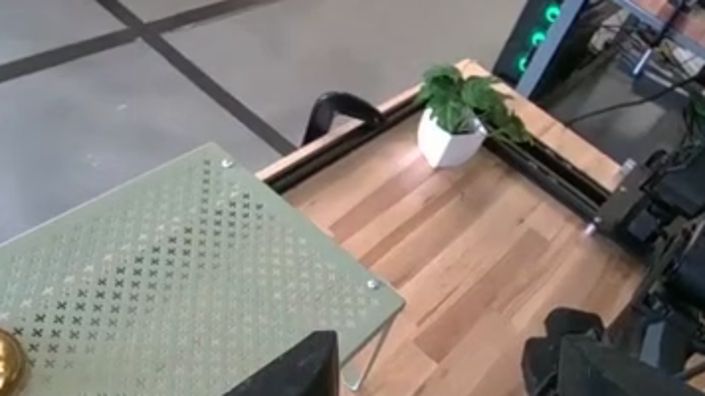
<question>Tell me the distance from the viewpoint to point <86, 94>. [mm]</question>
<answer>2146 millimetres</answer>
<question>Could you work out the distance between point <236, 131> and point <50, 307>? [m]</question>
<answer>1.818 metres</answer>
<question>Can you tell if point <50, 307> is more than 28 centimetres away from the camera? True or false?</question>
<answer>true</answer>
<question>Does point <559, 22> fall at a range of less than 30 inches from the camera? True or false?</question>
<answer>false</answer>
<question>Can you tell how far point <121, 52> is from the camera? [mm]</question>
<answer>2338 millimetres</answer>
